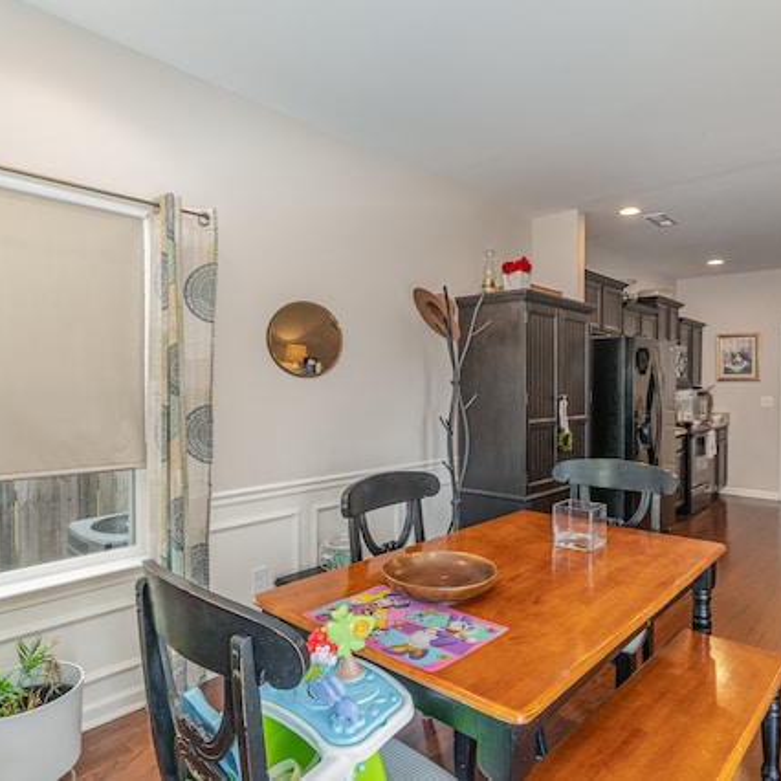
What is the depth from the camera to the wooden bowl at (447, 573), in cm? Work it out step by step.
Edges: (382, 573), (495, 579)
Physical size parallel to the image plane ≈ 33.6 cm
Apparent size = √((495 - 382)² + (579 - 573)²) = 113 px
Focal length ≈ 580 px
Depth = focal length × physical size / apparent size = 580 × 33.6 / 113 = 172.5 cm
